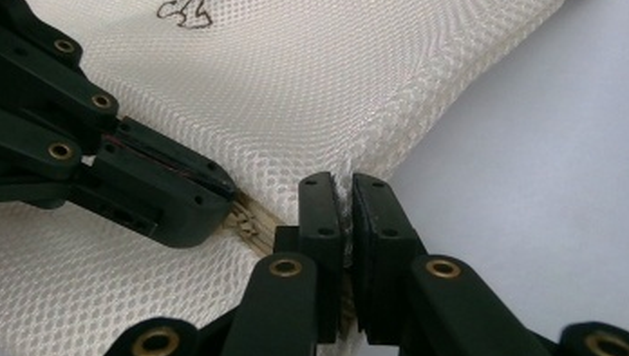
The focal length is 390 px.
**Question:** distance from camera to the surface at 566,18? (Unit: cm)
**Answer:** approximately 21.3 cm

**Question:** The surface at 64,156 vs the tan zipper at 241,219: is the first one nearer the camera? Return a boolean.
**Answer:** true

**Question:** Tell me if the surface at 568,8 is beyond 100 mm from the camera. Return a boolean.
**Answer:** true

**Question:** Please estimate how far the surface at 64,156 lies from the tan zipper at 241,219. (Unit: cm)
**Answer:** approximately 5.3 cm

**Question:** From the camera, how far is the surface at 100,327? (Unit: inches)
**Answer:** approximately 4.4 in

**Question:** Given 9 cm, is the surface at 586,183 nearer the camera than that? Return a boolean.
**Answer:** false

